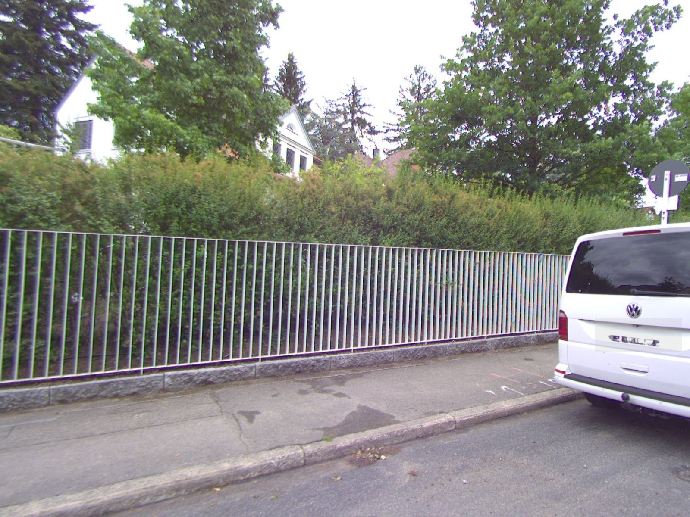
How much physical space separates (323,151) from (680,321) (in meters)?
4.78

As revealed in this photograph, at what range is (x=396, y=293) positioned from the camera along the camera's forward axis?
6.45m

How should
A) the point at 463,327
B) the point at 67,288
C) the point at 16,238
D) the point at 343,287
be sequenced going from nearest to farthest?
the point at 16,238
the point at 67,288
the point at 343,287
the point at 463,327

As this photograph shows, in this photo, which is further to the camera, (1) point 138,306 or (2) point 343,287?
(2) point 343,287

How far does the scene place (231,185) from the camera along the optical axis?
5418 mm

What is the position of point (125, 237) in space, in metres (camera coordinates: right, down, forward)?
(-2.39, -0.22, 4.77)

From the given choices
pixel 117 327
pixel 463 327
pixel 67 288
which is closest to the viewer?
pixel 67 288

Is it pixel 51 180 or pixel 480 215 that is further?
pixel 480 215

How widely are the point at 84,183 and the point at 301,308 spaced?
298 cm

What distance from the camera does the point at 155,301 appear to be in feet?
16.3

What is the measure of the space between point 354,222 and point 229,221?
1.86 m

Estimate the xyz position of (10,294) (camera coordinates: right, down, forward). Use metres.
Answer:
(-3.54, 0.37, 4.71)

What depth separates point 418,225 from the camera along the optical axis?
680 centimetres

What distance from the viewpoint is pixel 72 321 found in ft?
14.7

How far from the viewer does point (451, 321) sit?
22.7 feet

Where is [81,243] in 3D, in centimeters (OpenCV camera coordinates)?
(-294, -16, 492)

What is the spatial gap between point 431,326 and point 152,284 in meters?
4.11

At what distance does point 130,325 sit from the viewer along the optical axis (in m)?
5.06

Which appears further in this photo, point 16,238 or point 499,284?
point 499,284

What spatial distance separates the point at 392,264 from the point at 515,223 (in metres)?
2.95

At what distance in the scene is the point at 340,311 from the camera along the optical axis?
6.00m

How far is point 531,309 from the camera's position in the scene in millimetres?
7820

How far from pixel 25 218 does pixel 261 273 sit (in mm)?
2504
